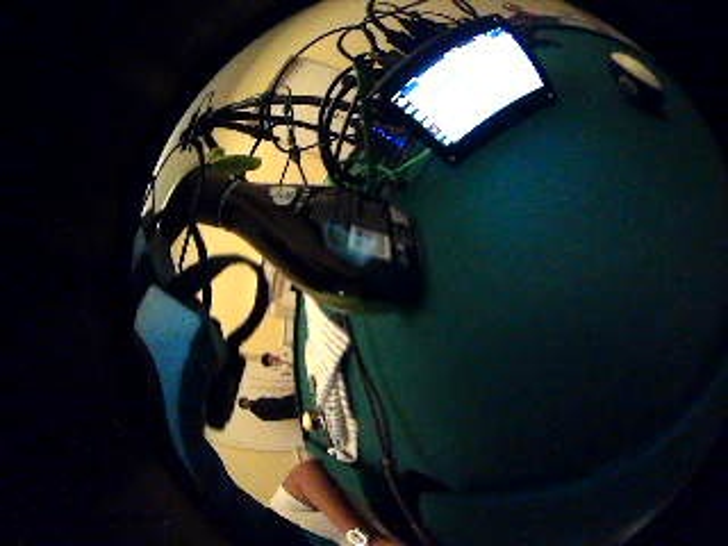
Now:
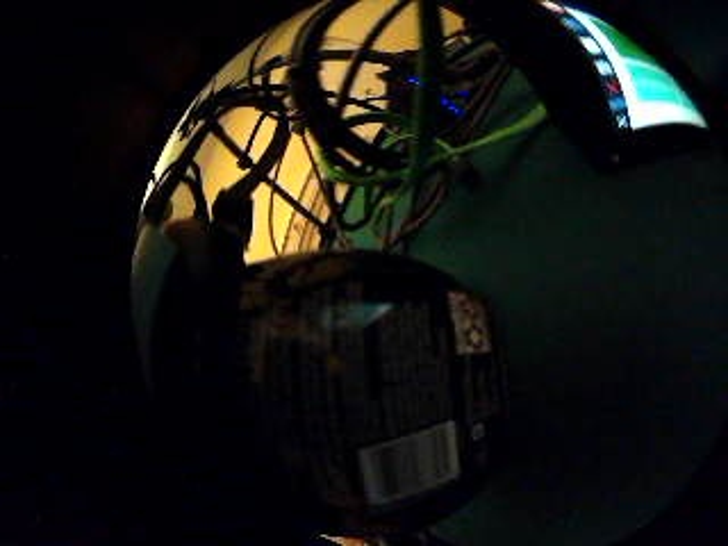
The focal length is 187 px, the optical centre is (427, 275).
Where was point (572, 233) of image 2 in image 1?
[441, 197]
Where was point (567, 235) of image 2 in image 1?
[439, 199]
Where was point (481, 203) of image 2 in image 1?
[406, 197]
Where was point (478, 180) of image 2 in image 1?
[407, 186]
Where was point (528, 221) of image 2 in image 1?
[425, 199]
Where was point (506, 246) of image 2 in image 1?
[416, 214]
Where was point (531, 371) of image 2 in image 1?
[428, 265]
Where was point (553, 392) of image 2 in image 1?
[440, 270]
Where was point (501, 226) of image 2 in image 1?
[414, 205]
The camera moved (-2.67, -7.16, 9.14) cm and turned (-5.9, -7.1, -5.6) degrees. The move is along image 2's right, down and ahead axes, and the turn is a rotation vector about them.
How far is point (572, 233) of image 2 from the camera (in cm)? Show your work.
Same point in image 1: (441, 197)
Lens distortion: too large to triangulate
Depth ≈ 7.1 cm
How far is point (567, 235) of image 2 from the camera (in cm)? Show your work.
Same point in image 1: (439, 199)
Lens distortion: too large to triangulate
Depth ≈ 7.3 cm
